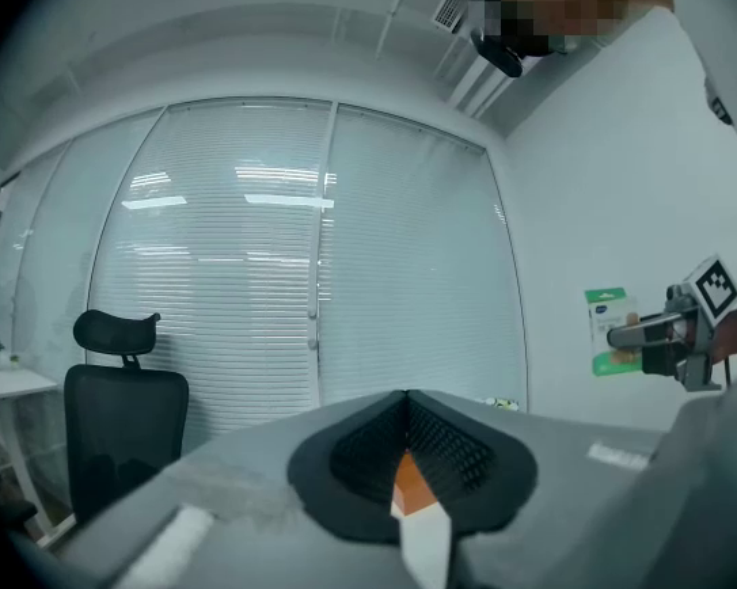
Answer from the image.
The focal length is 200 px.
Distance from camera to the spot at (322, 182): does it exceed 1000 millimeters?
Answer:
no
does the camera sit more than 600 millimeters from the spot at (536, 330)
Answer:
yes
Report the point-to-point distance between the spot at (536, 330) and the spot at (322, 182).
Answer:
roughly 1306 millimeters
